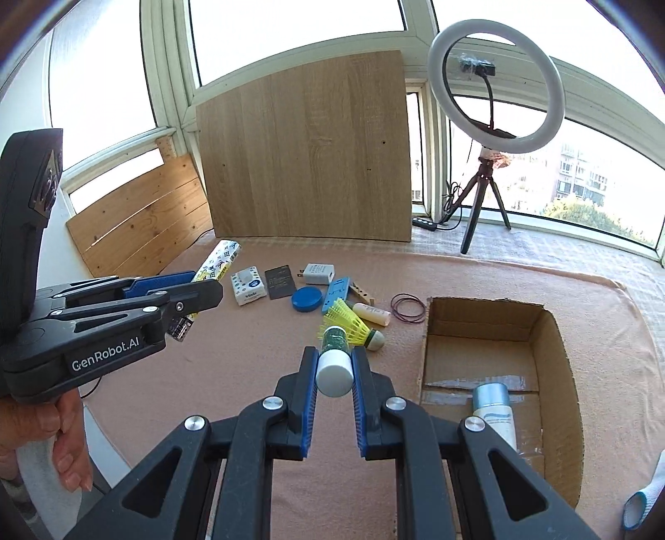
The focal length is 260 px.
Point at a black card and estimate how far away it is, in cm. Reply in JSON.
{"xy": [278, 278], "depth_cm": 47.9}
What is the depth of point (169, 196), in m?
0.61
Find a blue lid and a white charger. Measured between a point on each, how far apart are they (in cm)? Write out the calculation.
Blue lid: pixel (306, 298), depth ≈ 40.5 cm
White charger: pixel (317, 274), depth ≈ 43.5 cm
Difference across the image ≈ 4.3 cm
Depth difference = 43.5 - 40.5 = 3.0 cm
Total distance = sqrt(difference across the image^2 + depth difference^2) = sqrt(4.3^2 + 3.0^2) = 5.2 cm
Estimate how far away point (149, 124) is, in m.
0.52
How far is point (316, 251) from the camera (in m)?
0.54
